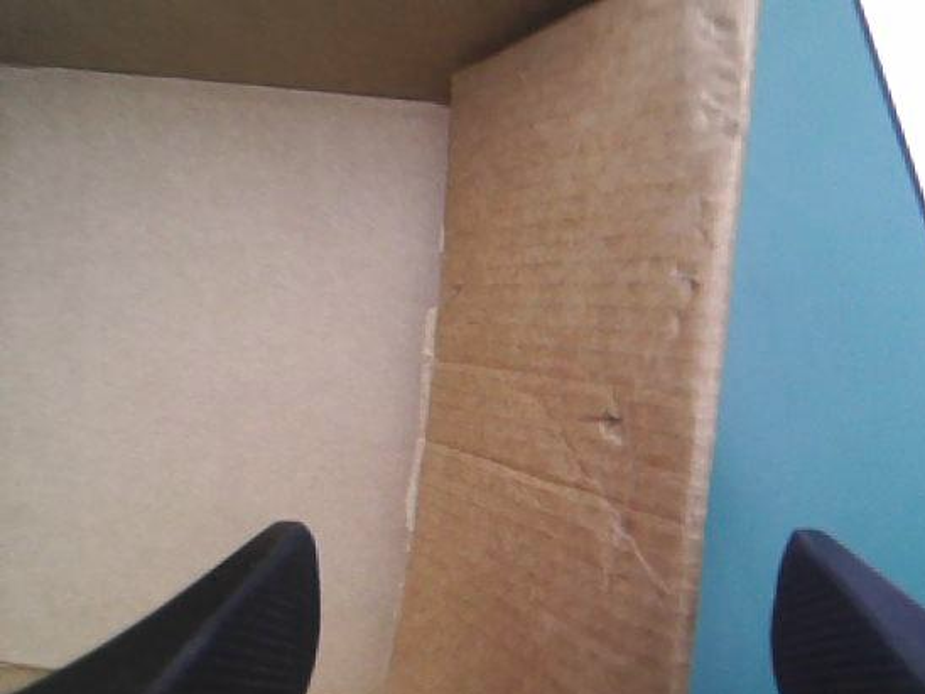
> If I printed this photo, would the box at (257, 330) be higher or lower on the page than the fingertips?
Higher
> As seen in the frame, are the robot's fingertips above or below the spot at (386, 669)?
Above
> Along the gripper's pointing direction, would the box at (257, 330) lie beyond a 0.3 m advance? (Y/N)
N
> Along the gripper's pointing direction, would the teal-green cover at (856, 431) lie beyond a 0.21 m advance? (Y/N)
N
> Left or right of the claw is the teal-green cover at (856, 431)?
Right
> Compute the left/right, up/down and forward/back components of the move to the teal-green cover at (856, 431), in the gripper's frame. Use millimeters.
Right 94 mm, down 34 mm and forward 124 mm
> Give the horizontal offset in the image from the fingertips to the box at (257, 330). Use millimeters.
Left 85 mm
